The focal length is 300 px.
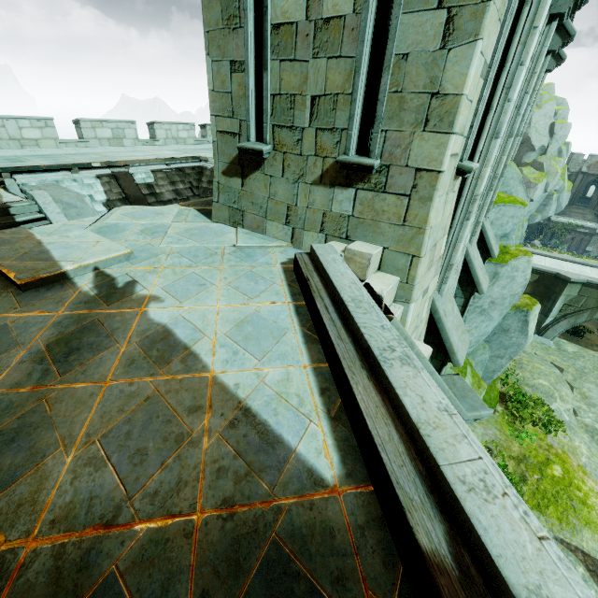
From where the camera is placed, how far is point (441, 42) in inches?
107

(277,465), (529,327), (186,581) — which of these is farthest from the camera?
(529,327)

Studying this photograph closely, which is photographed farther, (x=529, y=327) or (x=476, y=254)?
(x=529, y=327)

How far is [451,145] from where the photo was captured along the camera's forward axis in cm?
300

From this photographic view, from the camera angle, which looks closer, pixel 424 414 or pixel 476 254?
pixel 424 414

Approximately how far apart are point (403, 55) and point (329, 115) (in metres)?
0.93

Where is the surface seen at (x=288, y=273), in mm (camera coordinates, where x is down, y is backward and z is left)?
(-323, -3756, 135)

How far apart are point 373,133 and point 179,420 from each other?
334cm

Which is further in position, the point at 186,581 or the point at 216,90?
the point at 216,90

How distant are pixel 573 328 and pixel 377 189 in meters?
27.2

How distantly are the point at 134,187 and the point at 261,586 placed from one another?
13.7m

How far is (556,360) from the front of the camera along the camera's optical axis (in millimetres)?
19438

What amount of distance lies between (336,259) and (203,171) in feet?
44.0

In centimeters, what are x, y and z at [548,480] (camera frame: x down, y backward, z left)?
(704, -1159, -969)

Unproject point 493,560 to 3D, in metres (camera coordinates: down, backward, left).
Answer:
(0.94, -1.07, -0.70)

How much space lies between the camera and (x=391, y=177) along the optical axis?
341 cm

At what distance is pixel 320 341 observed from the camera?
2.62 meters

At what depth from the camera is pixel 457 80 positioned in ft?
9.02

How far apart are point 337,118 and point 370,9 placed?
0.94 m

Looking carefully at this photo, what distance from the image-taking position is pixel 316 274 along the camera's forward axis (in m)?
3.23

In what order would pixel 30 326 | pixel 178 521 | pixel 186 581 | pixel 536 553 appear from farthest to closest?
pixel 30 326, pixel 178 521, pixel 186 581, pixel 536 553

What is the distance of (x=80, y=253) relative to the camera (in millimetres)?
3592

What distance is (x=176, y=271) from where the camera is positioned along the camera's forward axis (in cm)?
361
